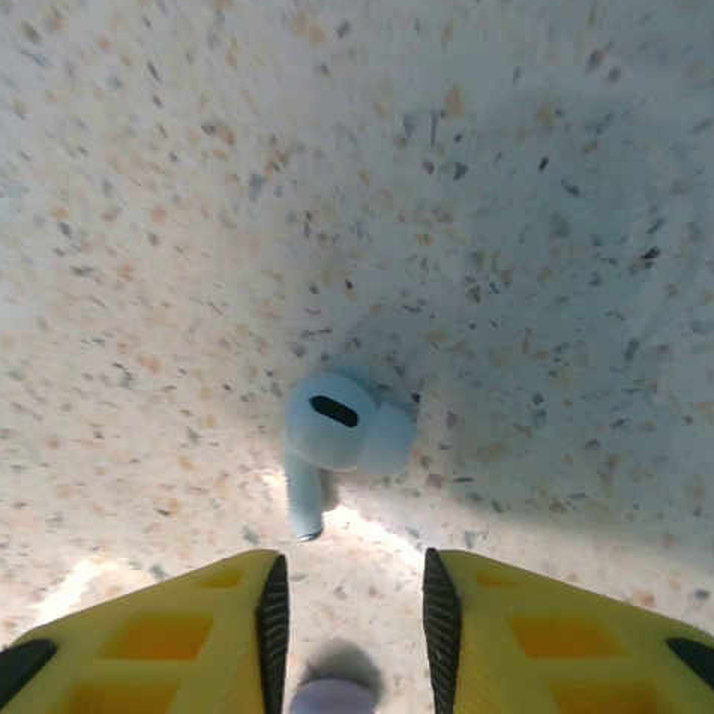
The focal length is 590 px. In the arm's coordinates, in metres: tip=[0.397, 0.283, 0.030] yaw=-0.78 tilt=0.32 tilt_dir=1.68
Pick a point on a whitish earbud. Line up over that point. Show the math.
Whitish earbud: at (336, 428)
Where the gripper would land: (379, 520)
Offset right in the image ≈ -0.005 m
Offset up in the image ≈ 0.022 m
Image right, in the arm's axes = (cos(yaw), sin(yaw)) = (cos(-0.78), sin(-0.78)) = (0.711, -0.703)
Image up, in the arm's axes = (-sin(yaw), cos(yaw)) = (0.703, 0.711)
Move = offset right × image right + offset up × image up = -0.005 × (0.711, -0.703) + 0.022 × (0.703, 0.711) = (0.012, 0.019) m
Target = tip + move = (0.397, 0.283) + (0.012, 0.019) = (0.409, 0.302) m
Length of the move = √(0.012² + 0.019²) = 0.022 m
Lined up to begin with (within 0.02 m)? 0.022 ≥ 0.02, so no
